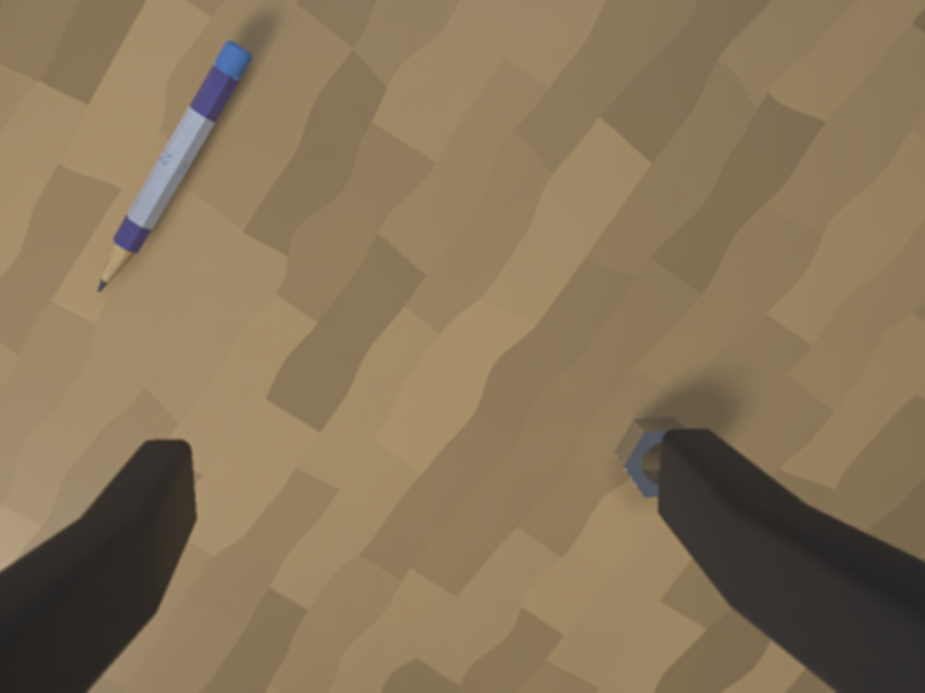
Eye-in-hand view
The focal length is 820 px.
Projected onto the approach axis, the distance from the fingertips to the pencil near column 177, row 156 comes to 14.9 cm.
Laterally, the nut near column 636, row 446 lies away from the gripper tips by 8.8 cm to the right.
Pointing the fingers straight at the surface at column 564, row 518 calls for a shift of 6.7 cm to the right and 8.6 cm down.
The lateral move that lines the hand up with the pencil near column 177, row 156 is 7.6 cm to the left.
